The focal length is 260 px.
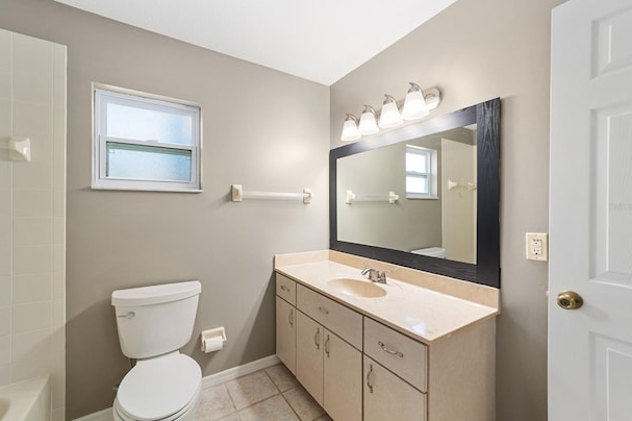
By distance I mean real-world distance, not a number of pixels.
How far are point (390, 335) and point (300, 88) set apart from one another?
2.02 metres

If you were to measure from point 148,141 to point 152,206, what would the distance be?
45 centimetres

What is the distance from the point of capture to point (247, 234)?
2.01 m

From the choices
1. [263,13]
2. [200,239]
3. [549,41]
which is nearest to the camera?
[549,41]

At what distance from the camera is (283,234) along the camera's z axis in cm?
217

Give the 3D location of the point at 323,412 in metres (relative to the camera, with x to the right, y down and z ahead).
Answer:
(0.04, 1.28, 1.66)

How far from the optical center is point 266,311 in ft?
6.94

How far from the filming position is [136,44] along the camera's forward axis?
1617mm

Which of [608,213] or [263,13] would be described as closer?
[608,213]

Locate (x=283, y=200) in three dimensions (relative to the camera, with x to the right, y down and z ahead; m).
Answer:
(-0.27, -0.09, 2.16)

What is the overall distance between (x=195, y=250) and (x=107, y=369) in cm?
84

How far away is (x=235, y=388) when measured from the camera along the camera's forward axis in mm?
1860

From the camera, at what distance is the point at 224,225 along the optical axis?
192 cm

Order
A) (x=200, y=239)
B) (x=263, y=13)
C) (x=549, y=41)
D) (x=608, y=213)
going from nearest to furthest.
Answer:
1. (x=608, y=213)
2. (x=549, y=41)
3. (x=263, y=13)
4. (x=200, y=239)

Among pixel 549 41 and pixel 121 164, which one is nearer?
pixel 549 41

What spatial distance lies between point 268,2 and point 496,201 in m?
1.62

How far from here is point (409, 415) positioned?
1.07 meters

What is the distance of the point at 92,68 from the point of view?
1.49m

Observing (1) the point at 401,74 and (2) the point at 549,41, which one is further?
(1) the point at 401,74

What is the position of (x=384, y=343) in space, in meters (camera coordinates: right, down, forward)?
(0.30, 0.59, 1.16)

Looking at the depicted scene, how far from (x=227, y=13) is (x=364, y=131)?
3.79 ft

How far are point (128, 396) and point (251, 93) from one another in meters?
2.00

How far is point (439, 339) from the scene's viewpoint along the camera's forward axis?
3.31 feet
